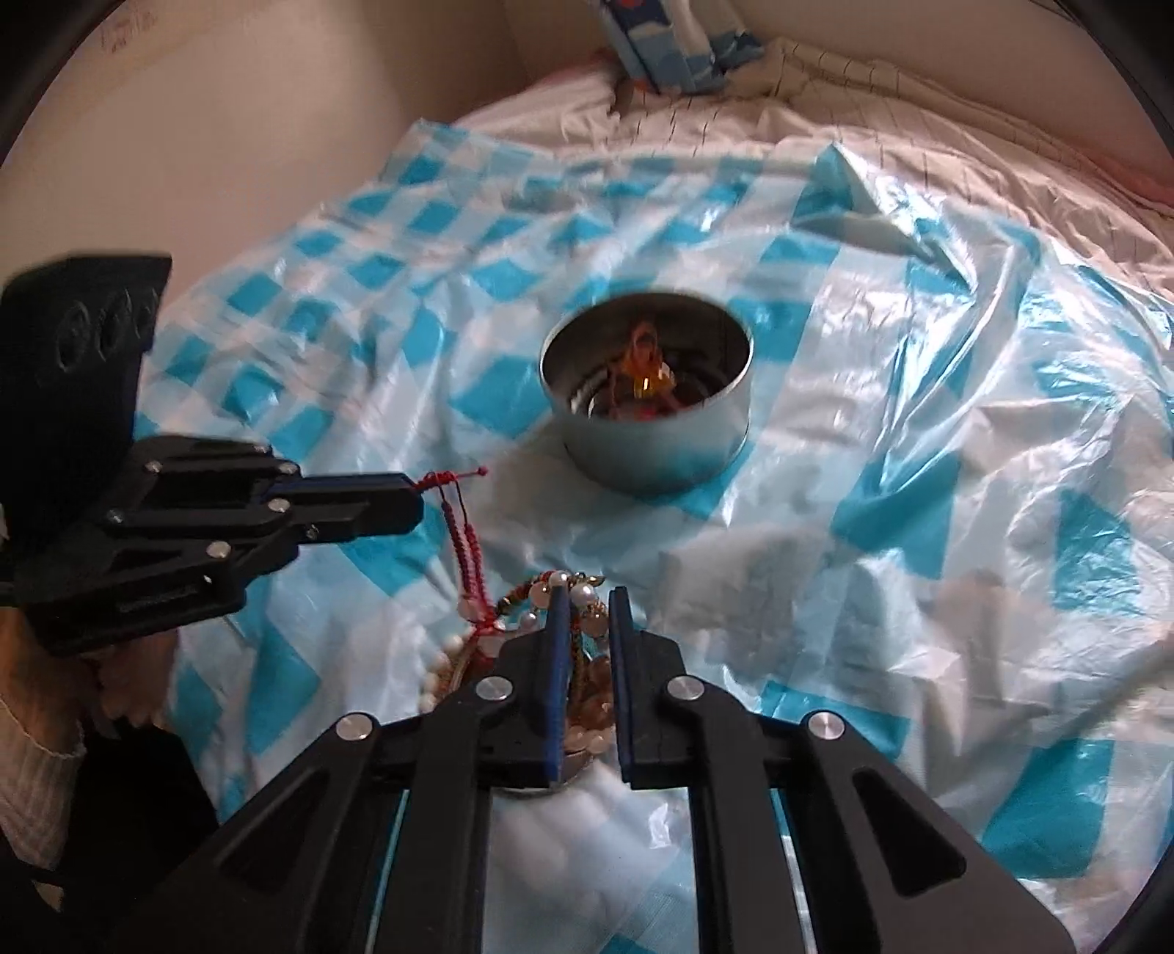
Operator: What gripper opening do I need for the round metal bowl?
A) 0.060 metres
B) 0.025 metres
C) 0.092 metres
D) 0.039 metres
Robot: C
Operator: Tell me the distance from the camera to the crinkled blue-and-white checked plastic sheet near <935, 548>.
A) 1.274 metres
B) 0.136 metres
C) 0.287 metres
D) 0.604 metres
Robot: B
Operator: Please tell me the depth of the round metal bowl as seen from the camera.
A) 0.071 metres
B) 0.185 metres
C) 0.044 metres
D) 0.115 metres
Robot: B
